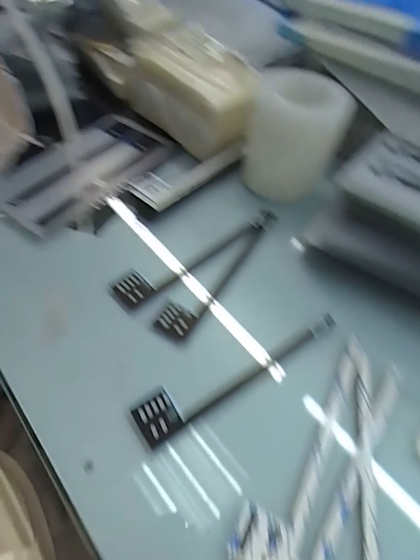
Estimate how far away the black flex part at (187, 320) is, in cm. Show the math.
Edge pixels: (273, 212), (164, 335)
True size ~ 19.1 cm
Size in the image = sqrt((273 - 164)**2 + (335 - 212)**2) = 164 px
Focal length ~ 350 px
Depth = focal length * true size / size in the image = 350 * 19.1 / 164 = 40.8 cm
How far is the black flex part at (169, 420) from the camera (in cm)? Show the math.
Edge pixels: (144, 438), (329, 314)
True size ~ 21.3 cm
Size in the image = sqrt((329 - 144)**2 + (438 - 314)**2) = 223 px
Depth = focal length * true size / size in the image = 350 * 21.3 / 223 = 33.4 cm
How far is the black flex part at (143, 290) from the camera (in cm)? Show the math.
Edge pixels: (118, 300), (269, 210)
True size ~ 21.0 cm
Size in the image = sqrt((269 - 118)**2 + (300 - 210)**2) = 176 px
Depth = focal length * true size / size in the image = 350 * 21.0 / 176 = 41.8 cm
